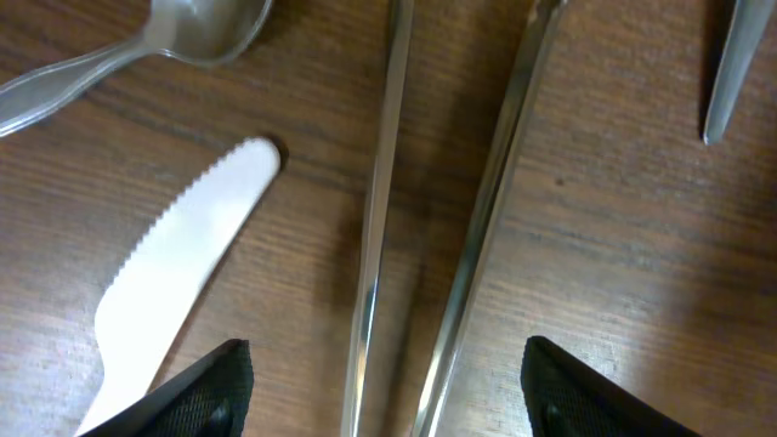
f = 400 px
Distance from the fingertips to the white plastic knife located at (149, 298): 7.0 centimeters.
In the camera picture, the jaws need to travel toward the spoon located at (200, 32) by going up.
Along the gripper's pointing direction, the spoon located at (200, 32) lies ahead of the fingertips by 3.8 centimeters.
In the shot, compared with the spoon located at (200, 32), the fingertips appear lower.
